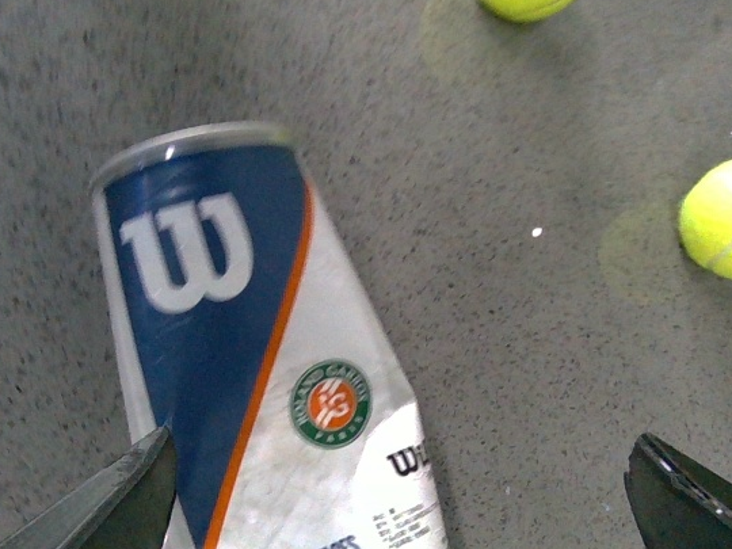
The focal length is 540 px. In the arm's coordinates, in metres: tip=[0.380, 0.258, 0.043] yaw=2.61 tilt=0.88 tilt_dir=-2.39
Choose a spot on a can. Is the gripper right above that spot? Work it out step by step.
Can: at (305, 536)
Where the gripper would land: (304, 462)
Error right in the picture ~ 0.002 m
Error up in the picture ~ -0.021 m
Picture right, in the arm's axes = (cos(yaw), sin(yaw)) = (cos(2.61), sin(2.61)) = (-0.862, 0.507)
Picture up, in the arm's axes = (-sin(yaw), cos(yaw)) = (-0.507, -0.862)
Move = error right * picture right + error up * picture up = 0.002 * (-0.862, 0.507) + (-0.021) * (-0.507, -0.862) = (0.009, 0.019) m
Goal = tip + move = (0.380, 0.258) + (0.009, 0.019) = (0.389, 0.277) m
Length of the move = sqrt(0.009**2 + 0.019**2) = 0.021 m
Lined up (within 0.02 m)? 0.021 >= 0.02, so no
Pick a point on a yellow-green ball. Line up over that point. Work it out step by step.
Yellow-green ball: at (731, 220)
Where the gripper would land: (304, 462)
Error right in the picture ~ 0.232 m
Error up in the picture ~ 0.134 m
Picture right, in the arm's axes = (cos(yaw), sin(yaw)) = (cos(2.61), sin(2.61)) = (-0.862, 0.507)
Picture up, in the arm's axes = (-sin(yaw), cos(yaw)) = (-0.507, -0.862)
Move = error right * picture right + error up * picture up = 0.232 * (-0.862, 0.507) + 0.134 * (-0.507, -0.862) = (-0.268, 0.002) m
Goal = tip + move = (0.380, 0.258) + (-0.268, 0.002) = (0.112, 0.260) m
Length of the move = sqrt((-0.268)**2 + 0.002**2) = 0.268 m
Lined up to begin with (within 0.02 m)? 0.268 >= 0.02, so no
